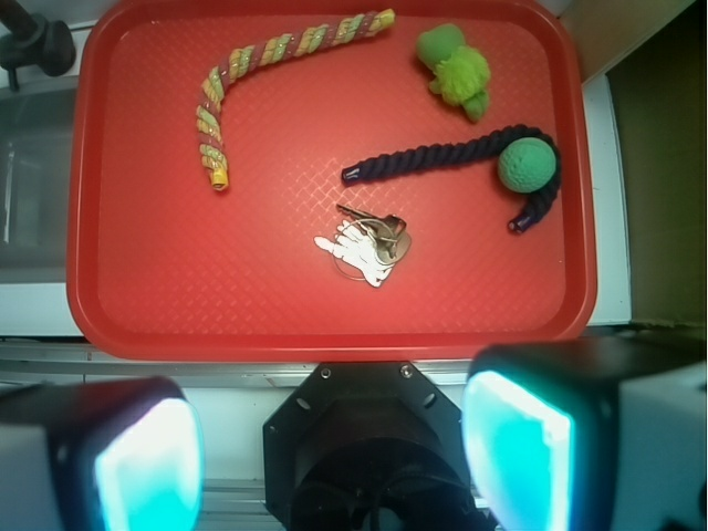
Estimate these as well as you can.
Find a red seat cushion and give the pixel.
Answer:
I don't see the red seat cushion anywhere in the frame.
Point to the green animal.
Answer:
(455, 69)
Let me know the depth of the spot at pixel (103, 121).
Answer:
28.2 centimetres
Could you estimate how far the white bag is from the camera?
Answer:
I don't see the white bag anywhere in the frame.
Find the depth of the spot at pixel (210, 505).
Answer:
26.7 centimetres
